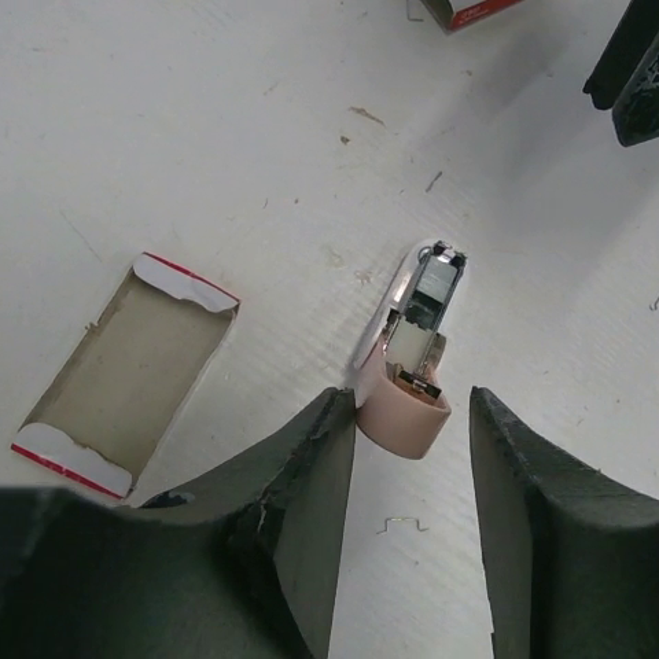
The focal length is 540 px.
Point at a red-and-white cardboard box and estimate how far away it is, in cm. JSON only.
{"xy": [99, 422], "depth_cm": 17.5}
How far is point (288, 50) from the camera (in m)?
0.23
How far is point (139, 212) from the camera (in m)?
0.20
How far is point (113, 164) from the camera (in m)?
0.20
